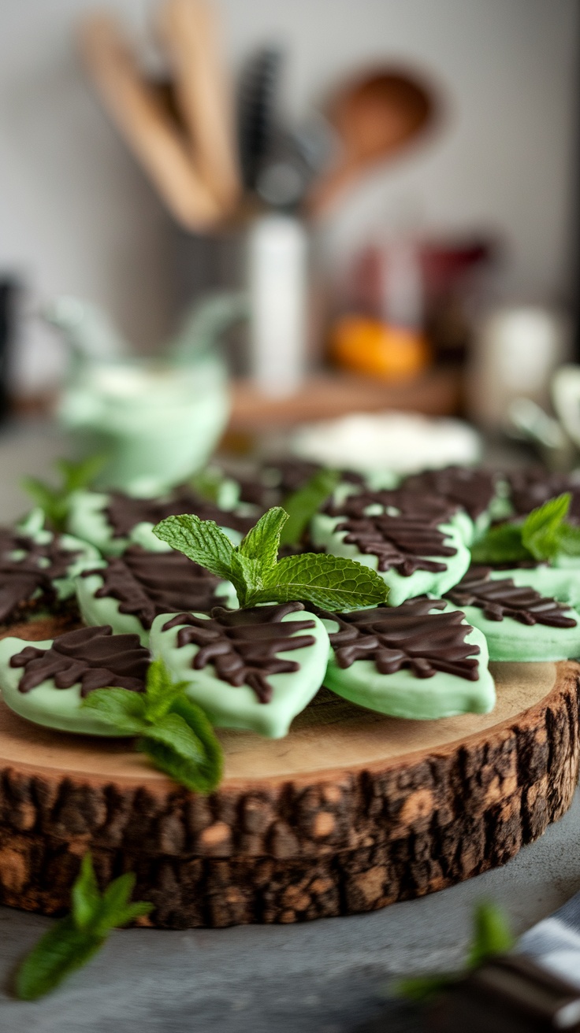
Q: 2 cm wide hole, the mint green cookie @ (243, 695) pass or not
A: No
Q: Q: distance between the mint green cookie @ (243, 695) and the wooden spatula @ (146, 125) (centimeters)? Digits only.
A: 72.6
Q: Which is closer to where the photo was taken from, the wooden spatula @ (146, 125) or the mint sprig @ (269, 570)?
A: mint sprig
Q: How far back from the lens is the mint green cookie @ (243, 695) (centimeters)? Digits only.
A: 42.5
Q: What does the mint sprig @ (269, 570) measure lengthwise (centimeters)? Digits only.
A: 7.5
